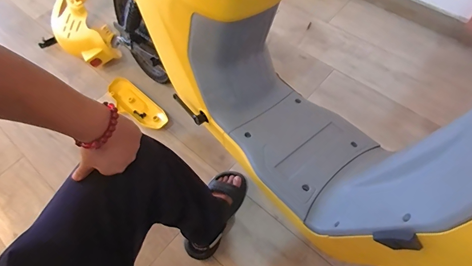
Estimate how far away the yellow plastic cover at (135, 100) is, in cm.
114.8
